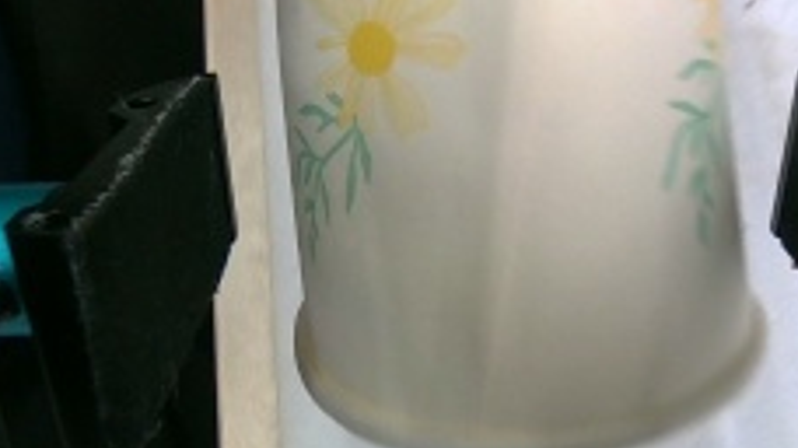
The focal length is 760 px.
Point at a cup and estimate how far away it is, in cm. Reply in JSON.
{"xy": [530, 327], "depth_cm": 9.6}
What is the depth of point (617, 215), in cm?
9.7
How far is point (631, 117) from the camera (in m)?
0.10
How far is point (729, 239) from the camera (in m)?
0.10
